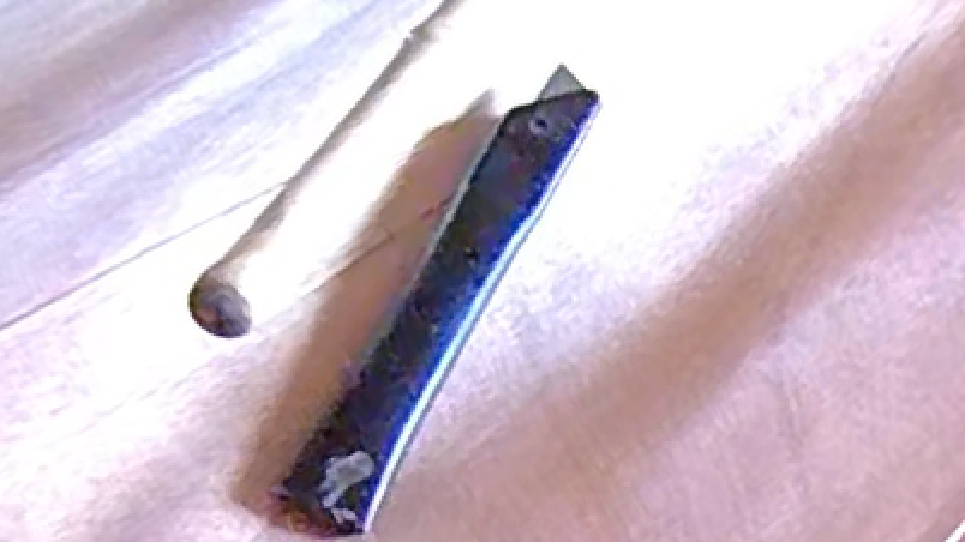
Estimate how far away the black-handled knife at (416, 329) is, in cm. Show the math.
Edge pixels: (566, 67), (311, 530)
Real span across the view: about 14.3 cm
Span in the image = sqrt((566 - 311)^2 + (530 - 67)^2) = 529 px
Focal length: about 1360 px
Depth = focal length * real span / span in the image = 1360 * 14.3 / 529 = 36.8 cm
